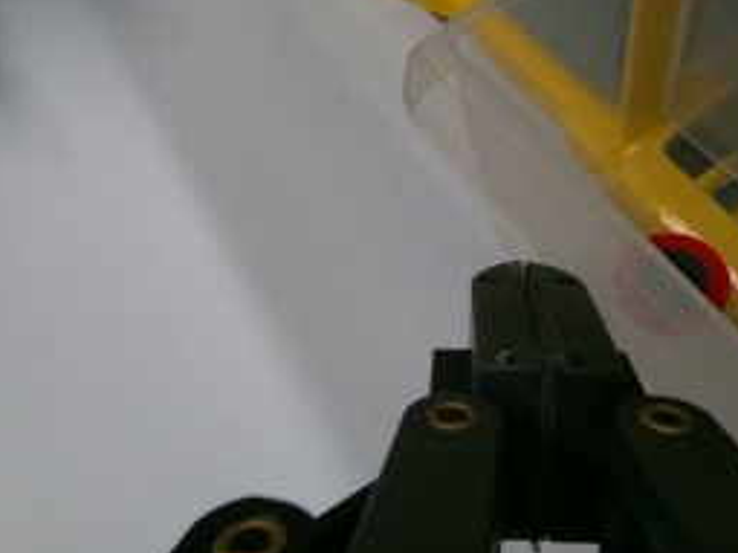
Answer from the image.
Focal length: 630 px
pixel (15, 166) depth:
298 mm.
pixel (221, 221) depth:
251 mm.
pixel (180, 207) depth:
260 mm.
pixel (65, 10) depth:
337 mm.
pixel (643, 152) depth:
183 mm.
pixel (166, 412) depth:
224 mm.
